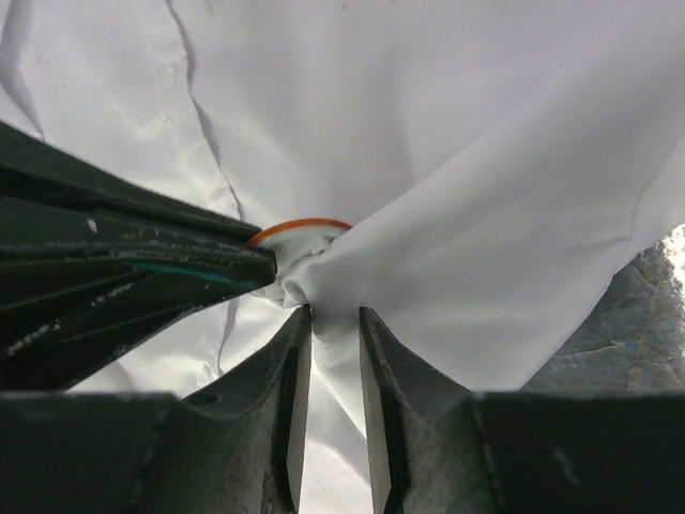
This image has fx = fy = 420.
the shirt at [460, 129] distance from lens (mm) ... 149
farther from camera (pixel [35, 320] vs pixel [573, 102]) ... pixel [573, 102]
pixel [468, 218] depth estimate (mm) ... 137
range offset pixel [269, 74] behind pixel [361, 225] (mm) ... 60
